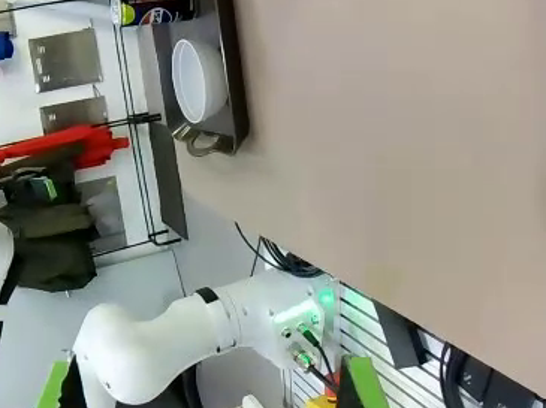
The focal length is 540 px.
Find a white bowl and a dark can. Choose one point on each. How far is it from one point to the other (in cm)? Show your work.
White bowl: at (201, 87), depth ≈ 69.7 cm
Dark can: at (130, 12), depth ≈ 71.8 cm
Difference across the image ≈ 15.4 cm
Depth difference = 71.8 − 69.7 = 2.1 cm
Total distance = √(difference across the image² + depth difference²) = √(15.4² + 2.1²) = 15.5 cm
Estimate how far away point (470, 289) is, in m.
0.39
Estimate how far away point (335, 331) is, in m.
0.89
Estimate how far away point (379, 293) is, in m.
0.51
